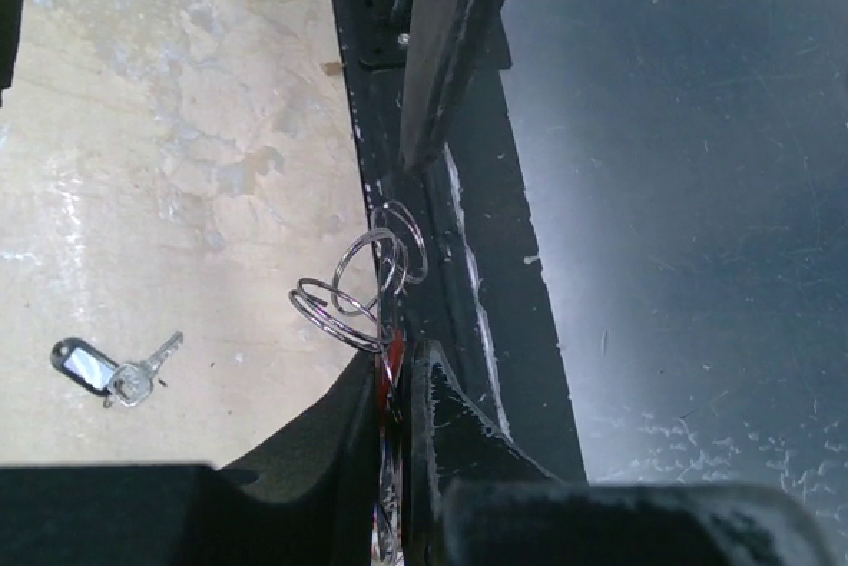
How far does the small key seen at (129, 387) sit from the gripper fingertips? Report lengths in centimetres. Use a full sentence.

The straight-line distance between the gripper tips and the small key seen at (129, 387) is 30.9 centimetres.

